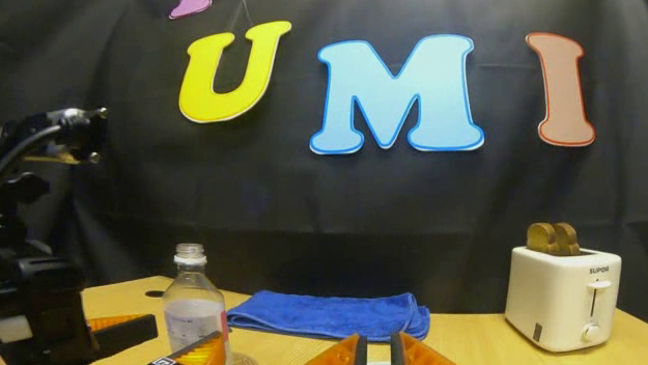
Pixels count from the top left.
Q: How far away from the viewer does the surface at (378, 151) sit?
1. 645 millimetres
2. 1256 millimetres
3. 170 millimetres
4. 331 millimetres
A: 1
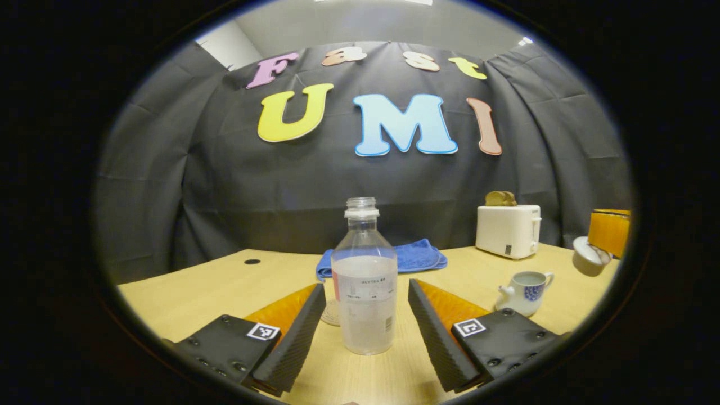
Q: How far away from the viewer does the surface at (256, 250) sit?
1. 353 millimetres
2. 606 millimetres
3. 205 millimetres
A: 2
